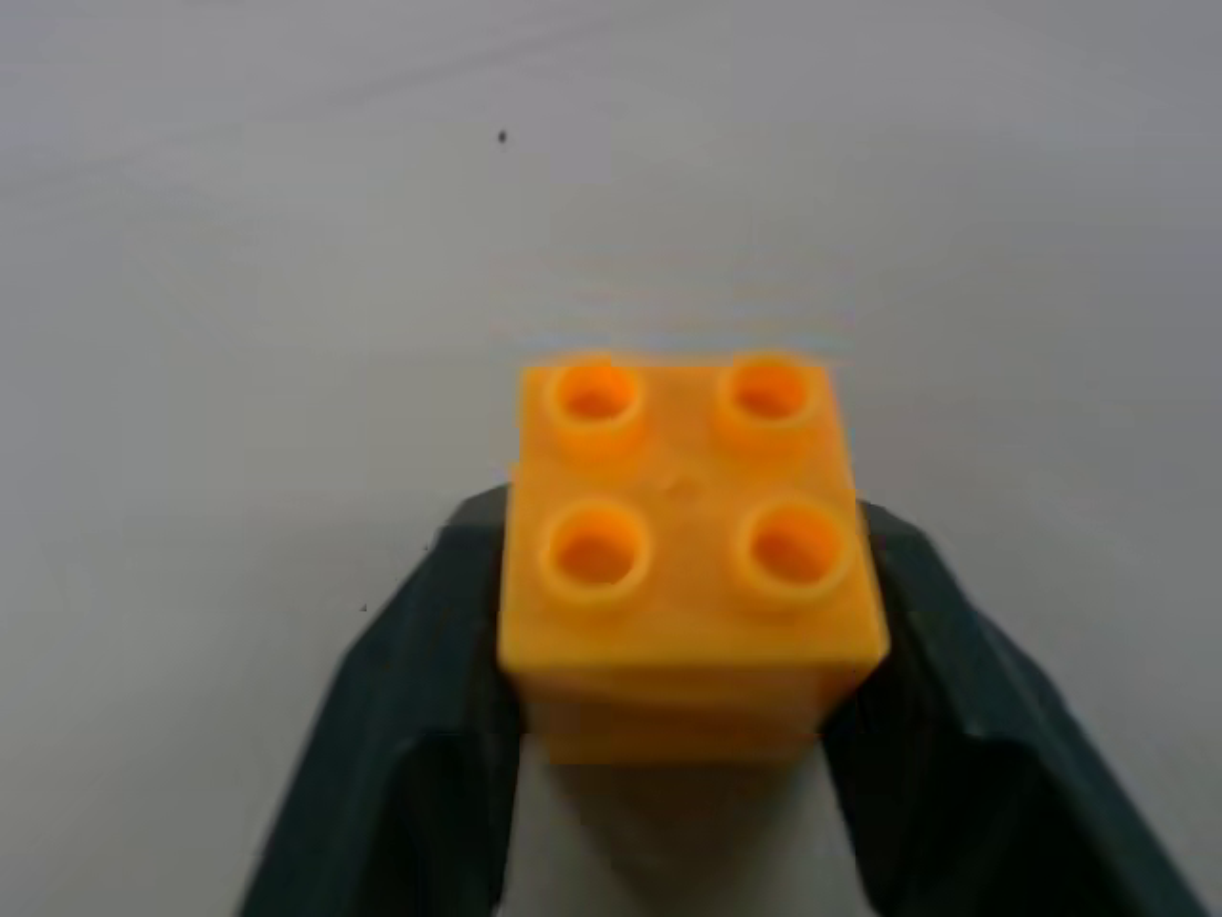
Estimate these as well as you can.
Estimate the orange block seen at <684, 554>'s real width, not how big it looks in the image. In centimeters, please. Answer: It's about 3.3 cm across.
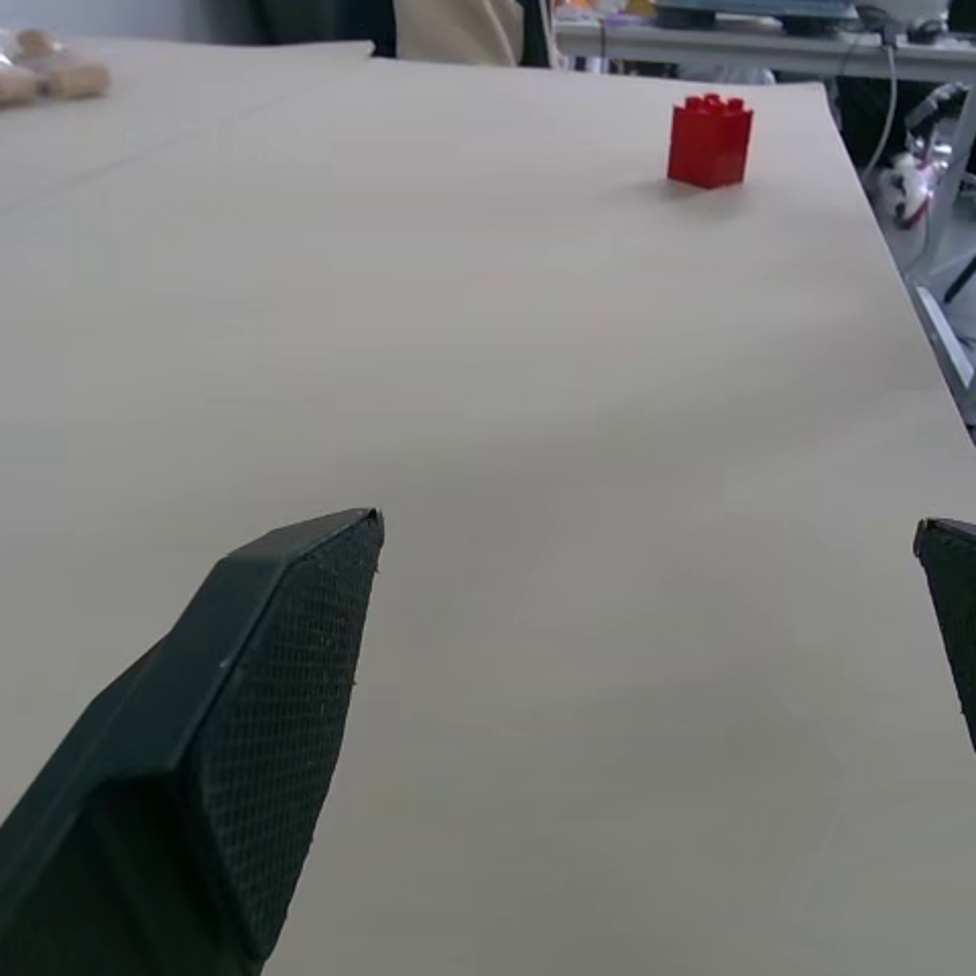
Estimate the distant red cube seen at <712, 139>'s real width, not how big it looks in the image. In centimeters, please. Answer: It's about 4.5 cm across.
